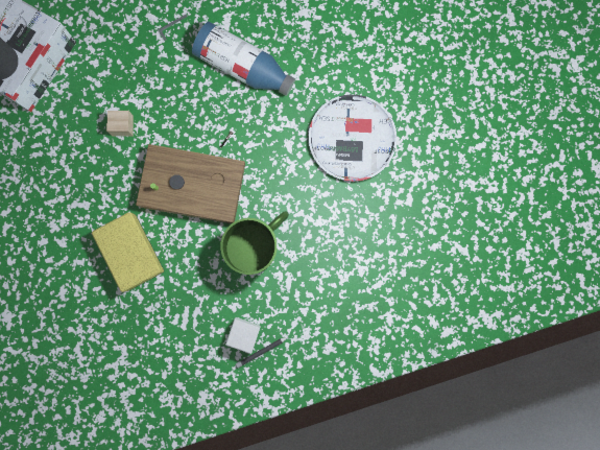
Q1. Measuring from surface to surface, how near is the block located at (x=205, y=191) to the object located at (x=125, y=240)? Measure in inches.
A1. 0.5 inches

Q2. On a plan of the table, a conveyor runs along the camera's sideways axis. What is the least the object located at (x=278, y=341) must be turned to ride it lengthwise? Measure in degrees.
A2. 29 degrees

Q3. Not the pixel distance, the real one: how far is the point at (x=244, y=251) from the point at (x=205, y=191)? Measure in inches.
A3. 4.3 inches

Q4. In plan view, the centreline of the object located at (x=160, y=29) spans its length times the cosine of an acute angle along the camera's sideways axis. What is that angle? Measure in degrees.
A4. 31 degrees

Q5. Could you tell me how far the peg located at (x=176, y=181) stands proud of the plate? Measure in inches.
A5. 0.3 inches

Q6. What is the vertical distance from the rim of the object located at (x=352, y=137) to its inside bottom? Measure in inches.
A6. 0.6 inches

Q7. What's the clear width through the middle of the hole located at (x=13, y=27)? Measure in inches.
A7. 1.6 inches

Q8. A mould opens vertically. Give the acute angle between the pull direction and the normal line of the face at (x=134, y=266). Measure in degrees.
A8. 0 degrees

